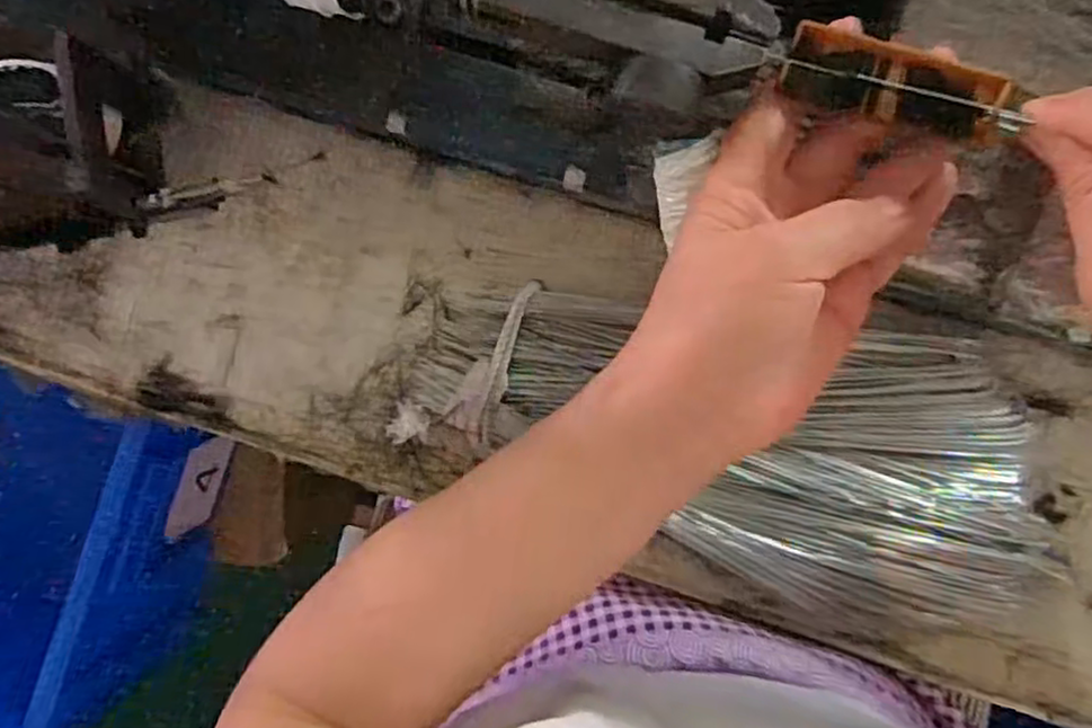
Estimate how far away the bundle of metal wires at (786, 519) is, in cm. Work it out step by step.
Edge pixels: (391, 441), (1053, 527)
Physical span ~ 34.0 cm
Span in pixels = sqrt((1053 - 391)**2 + (527 - 441)**2) = 668 px
Focal length ~ 770 px
Distance from the camera = focal length * physical span / span in pixels = 770 * 34.0 / 668 = 39.2 cm
